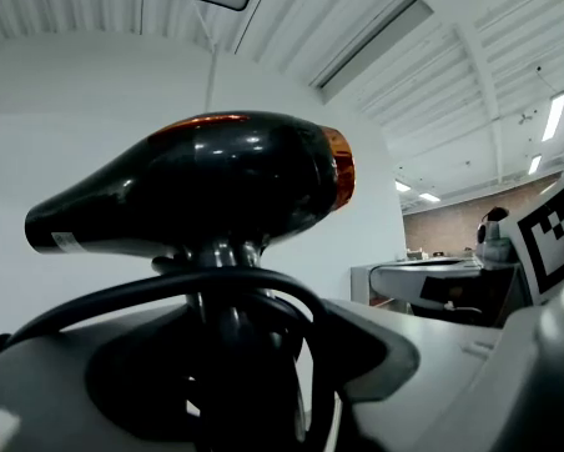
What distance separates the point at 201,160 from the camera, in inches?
Depth: 2.6 in.
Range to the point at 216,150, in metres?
It's 0.068 m away.
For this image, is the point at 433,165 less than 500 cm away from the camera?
yes
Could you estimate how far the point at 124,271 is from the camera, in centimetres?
Depth: 59.0 cm.
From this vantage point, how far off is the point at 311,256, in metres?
1.092 m, roughly.
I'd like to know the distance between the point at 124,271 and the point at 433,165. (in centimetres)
Roughly 465.5 cm.
